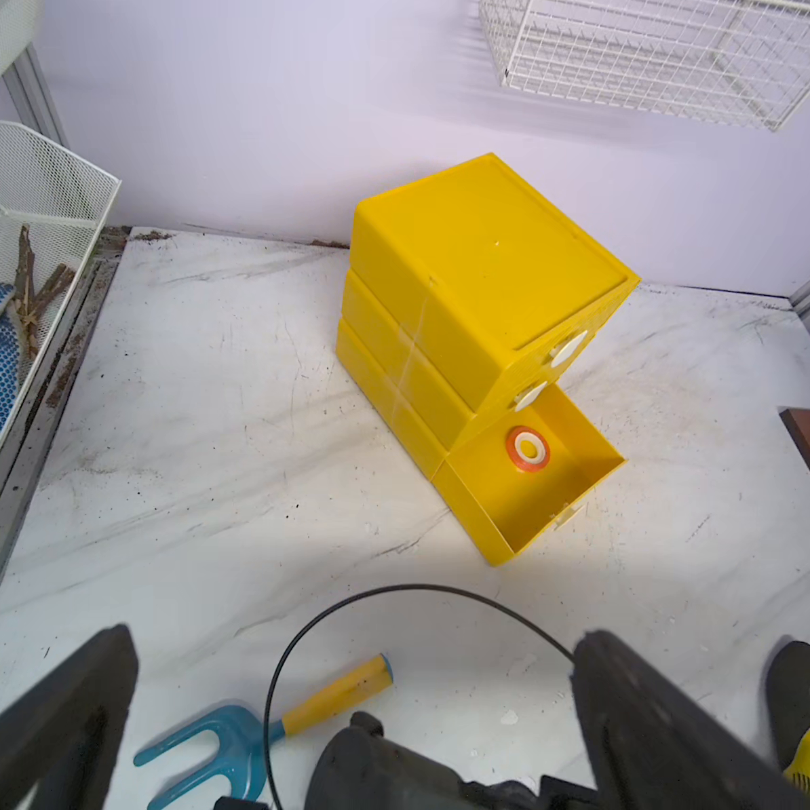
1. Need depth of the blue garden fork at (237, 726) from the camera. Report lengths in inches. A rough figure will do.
15 inches.
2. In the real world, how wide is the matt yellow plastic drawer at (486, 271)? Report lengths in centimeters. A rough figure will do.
About 21 centimeters.
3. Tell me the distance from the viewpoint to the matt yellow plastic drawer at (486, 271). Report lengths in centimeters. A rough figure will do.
Around 40 centimeters.
